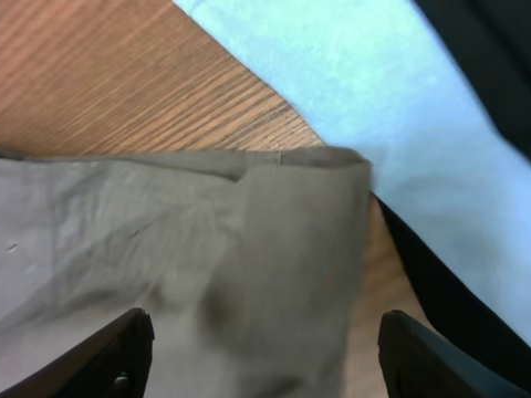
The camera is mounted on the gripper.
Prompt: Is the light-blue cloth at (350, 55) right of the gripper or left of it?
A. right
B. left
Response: A

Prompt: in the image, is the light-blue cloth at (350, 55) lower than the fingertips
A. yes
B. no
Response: B

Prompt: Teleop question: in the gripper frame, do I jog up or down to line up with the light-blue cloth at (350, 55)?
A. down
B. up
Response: B

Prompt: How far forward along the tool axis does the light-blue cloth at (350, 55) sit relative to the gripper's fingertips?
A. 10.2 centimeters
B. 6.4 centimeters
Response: A

